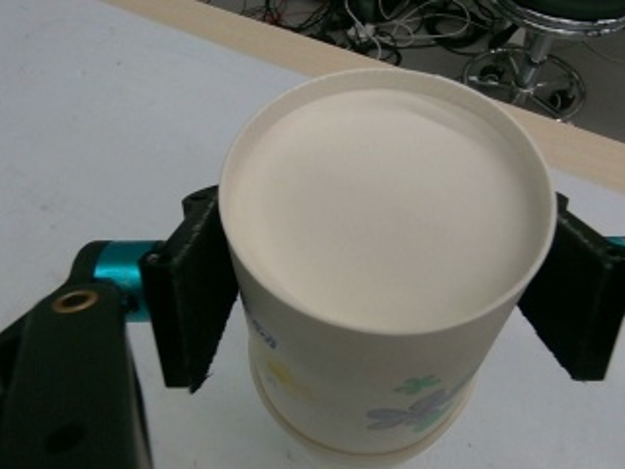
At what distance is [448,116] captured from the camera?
0.10 metres

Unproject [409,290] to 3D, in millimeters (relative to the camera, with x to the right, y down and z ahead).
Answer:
(17, 10, 75)

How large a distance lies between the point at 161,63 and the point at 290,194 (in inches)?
14.42

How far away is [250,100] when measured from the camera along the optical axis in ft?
1.18

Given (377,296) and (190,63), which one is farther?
(190,63)

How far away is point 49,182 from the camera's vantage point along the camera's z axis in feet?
1.06

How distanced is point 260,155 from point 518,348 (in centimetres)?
21.0

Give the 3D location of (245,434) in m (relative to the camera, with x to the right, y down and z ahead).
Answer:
(-0.035, 0.104, 0.222)

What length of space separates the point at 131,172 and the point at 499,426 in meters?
0.29

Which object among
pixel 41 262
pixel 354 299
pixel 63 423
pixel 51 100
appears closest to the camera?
pixel 63 423

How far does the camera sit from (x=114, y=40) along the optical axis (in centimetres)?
41.8

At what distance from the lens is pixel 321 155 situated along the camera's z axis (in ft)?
0.30

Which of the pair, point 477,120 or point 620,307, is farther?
point 477,120

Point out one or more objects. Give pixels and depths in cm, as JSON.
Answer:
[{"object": "top cup", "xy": [381, 223], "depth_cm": 8.2}]

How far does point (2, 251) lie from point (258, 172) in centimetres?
28.2

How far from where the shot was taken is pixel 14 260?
0.29 meters

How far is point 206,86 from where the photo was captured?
0.37m

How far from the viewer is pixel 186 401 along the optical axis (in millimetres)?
232
